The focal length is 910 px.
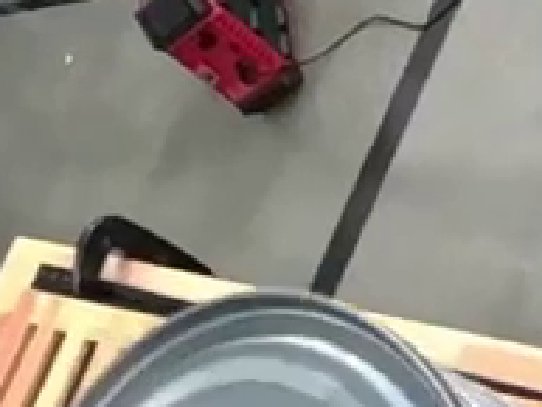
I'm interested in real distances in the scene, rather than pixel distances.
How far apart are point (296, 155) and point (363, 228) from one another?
0.296 meters

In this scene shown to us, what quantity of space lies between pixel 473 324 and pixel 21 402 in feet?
3.803

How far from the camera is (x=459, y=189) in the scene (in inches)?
64.11

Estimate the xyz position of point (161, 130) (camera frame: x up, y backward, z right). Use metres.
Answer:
(0.192, -2.412, -0.293)

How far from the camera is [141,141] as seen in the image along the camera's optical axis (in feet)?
8.036

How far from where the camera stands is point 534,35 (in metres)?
1.688

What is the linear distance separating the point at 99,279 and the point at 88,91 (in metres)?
2.239

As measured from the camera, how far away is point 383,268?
5.453 feet

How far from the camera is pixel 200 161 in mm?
2212

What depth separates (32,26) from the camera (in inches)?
133.86

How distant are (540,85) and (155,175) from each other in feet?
3.398

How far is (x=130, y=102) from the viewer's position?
2.600m

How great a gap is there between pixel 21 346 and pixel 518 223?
120.4 centimetres

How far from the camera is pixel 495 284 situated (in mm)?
1483

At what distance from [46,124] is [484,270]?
1.806 m

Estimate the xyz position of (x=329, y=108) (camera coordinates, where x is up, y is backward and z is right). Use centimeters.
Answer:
(20.3, -197.6, 12.2)

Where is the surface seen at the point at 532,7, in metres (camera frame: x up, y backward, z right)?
(0.362, -1.729, 0.478)

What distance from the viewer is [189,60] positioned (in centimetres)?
198.5
